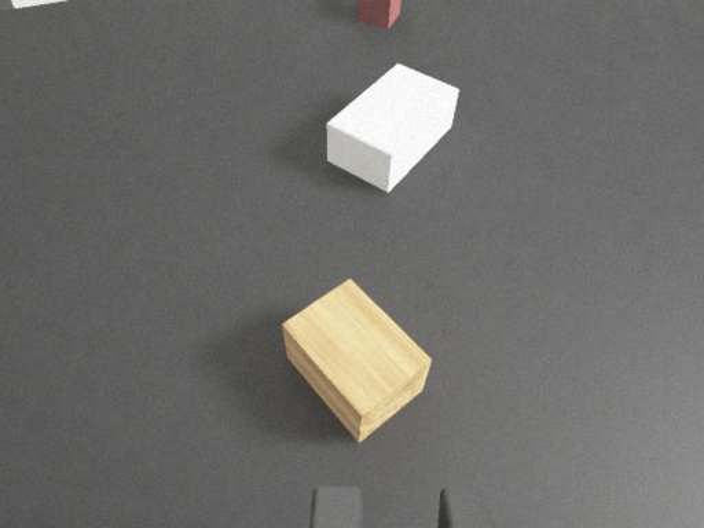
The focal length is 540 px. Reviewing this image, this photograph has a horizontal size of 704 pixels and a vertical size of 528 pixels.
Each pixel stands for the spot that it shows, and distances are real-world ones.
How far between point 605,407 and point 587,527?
1.84 inches

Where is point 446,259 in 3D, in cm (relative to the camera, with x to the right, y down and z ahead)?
(4.4, -0.2, 25.3)

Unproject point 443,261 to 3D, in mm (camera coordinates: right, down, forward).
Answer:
(43, -1, 252)

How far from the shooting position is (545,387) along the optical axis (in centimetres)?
21.5

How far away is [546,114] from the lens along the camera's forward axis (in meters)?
0.32

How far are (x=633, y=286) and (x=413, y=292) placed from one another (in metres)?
0.10

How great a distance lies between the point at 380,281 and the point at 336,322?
50 millimetres

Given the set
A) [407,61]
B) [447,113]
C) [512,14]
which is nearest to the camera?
[447,113]

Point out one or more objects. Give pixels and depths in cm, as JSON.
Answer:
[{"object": "block", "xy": [355, 358], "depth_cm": 19.2}]

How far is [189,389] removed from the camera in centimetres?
21.1

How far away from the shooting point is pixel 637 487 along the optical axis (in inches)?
7.59

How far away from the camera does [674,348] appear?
227 mm

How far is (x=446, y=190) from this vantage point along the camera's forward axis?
28.0 centimetres

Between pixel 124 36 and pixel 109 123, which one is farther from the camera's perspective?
pixel 124 36

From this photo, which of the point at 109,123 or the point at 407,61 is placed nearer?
the point at 109,123

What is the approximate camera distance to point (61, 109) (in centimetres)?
31.3

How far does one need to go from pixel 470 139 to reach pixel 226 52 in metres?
0.17

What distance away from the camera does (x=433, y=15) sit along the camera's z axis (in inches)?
15.11
